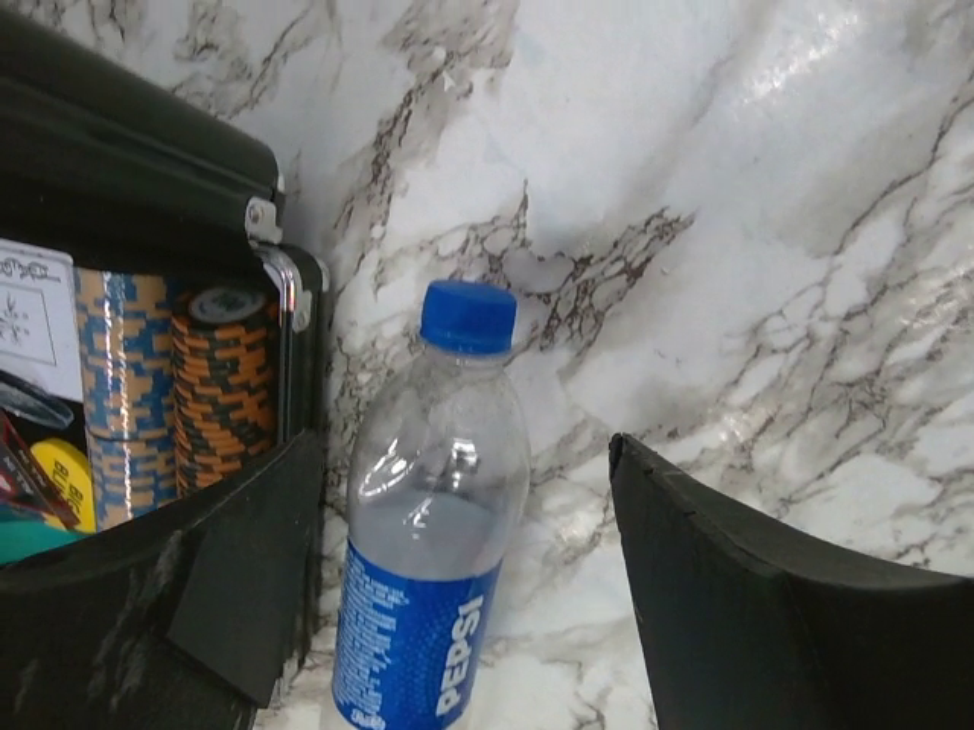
Q1. Tell me whether the blue cap or the yellow disc is closer to the end effector's fingertips.
A1. The blue cap

Q2. quick check: the blue label left or right of the tool tip
A2. Left

Q3. Estimate depth: the blue label. A rough figure will do.
A3. Roughly 0.20 meters

